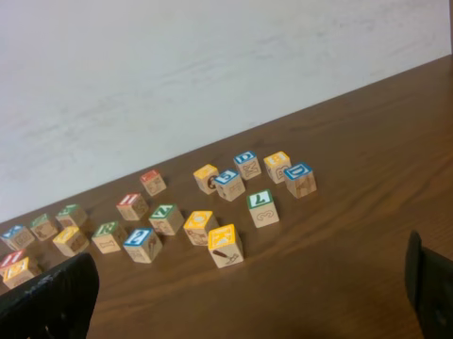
**narrower than 0.8 inches, the block at (225, 248)?
(A) Yes (B) No**
B

**Depth reading at the block at (225, 248)?
(A) 6 inches (B) 13 inches**
B

